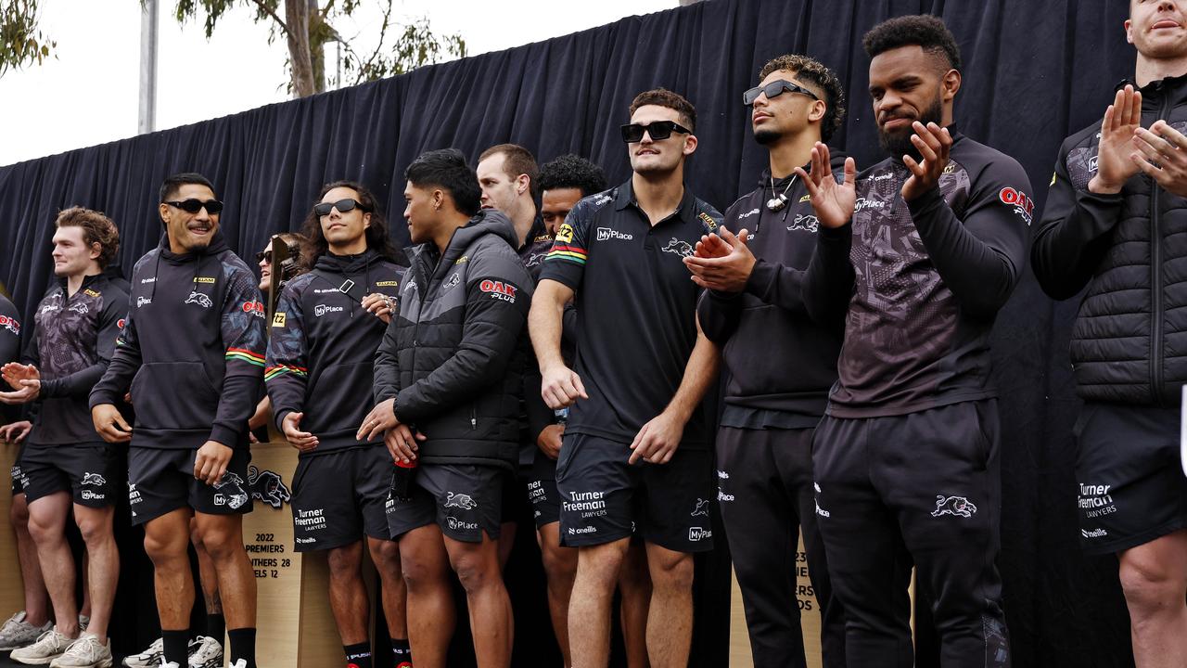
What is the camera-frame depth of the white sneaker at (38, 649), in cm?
507.8
